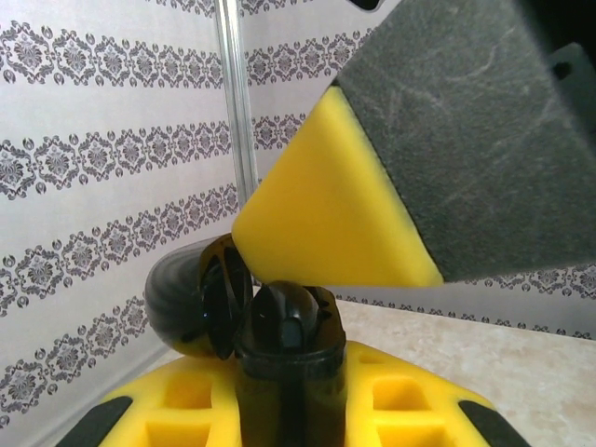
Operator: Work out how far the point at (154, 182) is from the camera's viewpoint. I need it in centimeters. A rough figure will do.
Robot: 63 centimeters
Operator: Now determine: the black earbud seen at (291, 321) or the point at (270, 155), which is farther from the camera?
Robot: the point at (270, 155)
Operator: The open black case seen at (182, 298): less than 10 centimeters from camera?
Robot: yes
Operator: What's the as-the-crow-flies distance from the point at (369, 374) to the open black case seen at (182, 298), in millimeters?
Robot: 39 millimeters
